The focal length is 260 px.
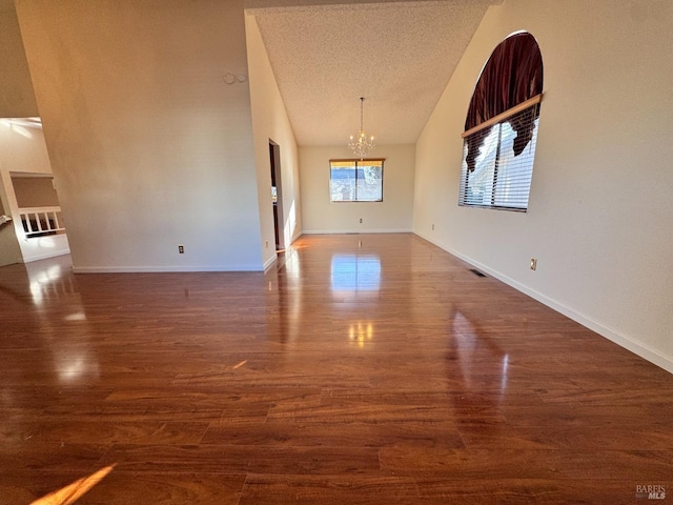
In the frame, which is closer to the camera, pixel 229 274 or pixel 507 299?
pixel 507 299

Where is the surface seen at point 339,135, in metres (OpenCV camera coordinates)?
(0.07, -3.08, 6.85)

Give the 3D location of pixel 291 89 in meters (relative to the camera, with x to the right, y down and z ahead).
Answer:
(-0.86, -3.12, 5.02)

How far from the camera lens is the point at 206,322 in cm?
223

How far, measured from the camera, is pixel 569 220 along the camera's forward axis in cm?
221

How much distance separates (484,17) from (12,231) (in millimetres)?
8118

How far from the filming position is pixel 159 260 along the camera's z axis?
382 cm

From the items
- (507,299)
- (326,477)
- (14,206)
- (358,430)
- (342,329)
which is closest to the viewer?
(326,477)

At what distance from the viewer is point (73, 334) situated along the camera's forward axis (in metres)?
2.08

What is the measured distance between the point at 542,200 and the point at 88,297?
485 cm

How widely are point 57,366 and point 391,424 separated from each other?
2.09m

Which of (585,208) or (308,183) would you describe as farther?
(308,183)

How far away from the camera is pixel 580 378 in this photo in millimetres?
1497

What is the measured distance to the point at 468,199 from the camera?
13.8ft

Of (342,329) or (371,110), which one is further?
(371,110)

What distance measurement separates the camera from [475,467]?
1.01 metres

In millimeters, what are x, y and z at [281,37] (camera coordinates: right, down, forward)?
(-811, -3158, 3834)

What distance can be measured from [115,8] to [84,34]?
514mm

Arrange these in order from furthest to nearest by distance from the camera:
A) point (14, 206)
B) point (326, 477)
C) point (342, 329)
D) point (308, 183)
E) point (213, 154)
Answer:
1. point (308, 183)
2. point (14, 206)
3. point (213, 154)
4. point (342, 329)
5. point (326, 477)

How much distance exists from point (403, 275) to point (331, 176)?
504cm

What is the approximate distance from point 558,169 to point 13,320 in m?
5.04

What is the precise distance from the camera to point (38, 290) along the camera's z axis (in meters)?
3.12

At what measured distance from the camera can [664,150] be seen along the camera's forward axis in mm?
1555
